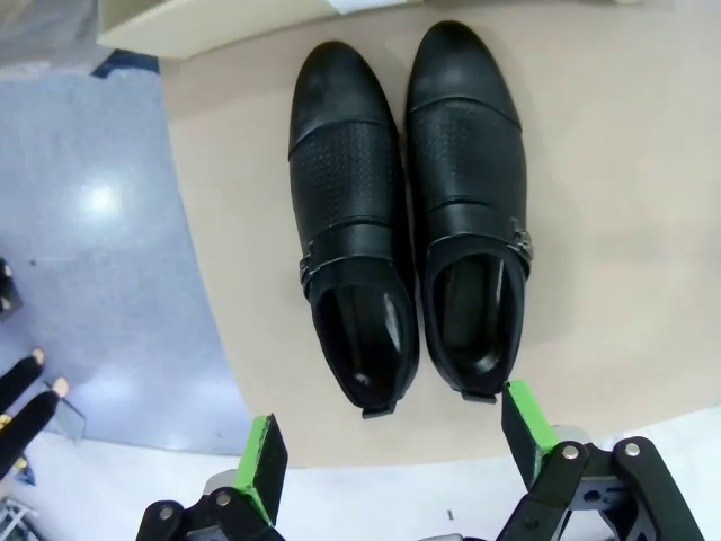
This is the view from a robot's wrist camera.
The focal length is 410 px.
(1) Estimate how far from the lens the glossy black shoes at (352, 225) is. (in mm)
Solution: Roughly 255 millimeters
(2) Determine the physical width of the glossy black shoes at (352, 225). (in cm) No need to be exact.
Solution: Roughly 8 centimeters
